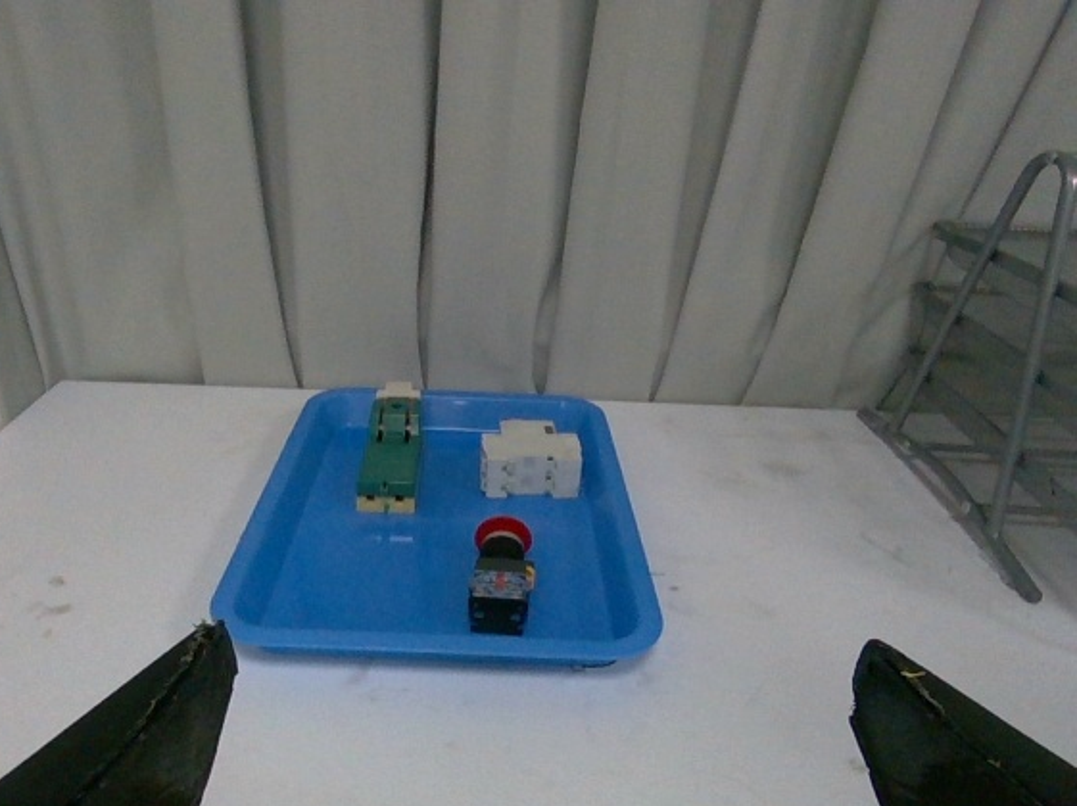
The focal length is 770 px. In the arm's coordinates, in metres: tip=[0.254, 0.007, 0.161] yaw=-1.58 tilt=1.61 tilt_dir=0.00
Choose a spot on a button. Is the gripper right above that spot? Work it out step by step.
Button: at (502, 570)
Where the gripper would land: below the image
Gap right in the image ≈ 0.022 m
Gap up in the image ≈ 0.306 m
Image right, in the arm's axes = (cos(yaw), sin(yaw)) = (cos(-1.58), sin(-1.58)) = (-0.009, -1.000)
Image up, in the arm's axes = (-sin(yaw), cos(yaw)) = (1.000, -0.009)
Move = gap right × image right + gap up × image up = 0.022 × (-0.009, -1.000) + 0.306 × (1.000, -0.009) = (0.306, -0.025) m
New position = tip + move = (0.254, 0.007) + (0.306, -0.025) = (0.560, -0.018) m
Length of the move = √(0.306² + (-0.025)²) = 0.307 m
Lined up (within 0.02 m)? 0.307 ≥ 0.02, so no
